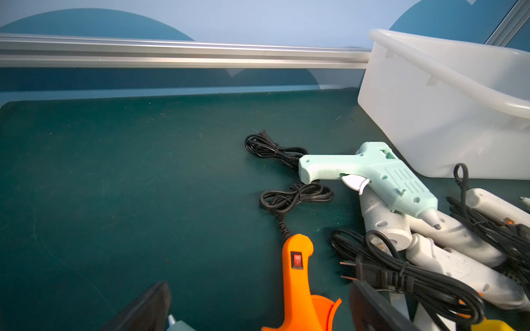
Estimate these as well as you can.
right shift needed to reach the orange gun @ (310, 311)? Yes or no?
Yes.
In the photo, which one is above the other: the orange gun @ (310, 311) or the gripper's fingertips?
The gripper's fingertips.
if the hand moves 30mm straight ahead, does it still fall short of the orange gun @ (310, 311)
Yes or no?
No.
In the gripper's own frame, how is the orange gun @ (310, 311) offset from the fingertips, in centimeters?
Right 3cm, down 6cm and forward 2cm.
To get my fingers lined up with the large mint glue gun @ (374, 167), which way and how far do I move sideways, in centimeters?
Right 12cm.
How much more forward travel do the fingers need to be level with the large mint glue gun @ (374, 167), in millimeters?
Roughly 118mm.
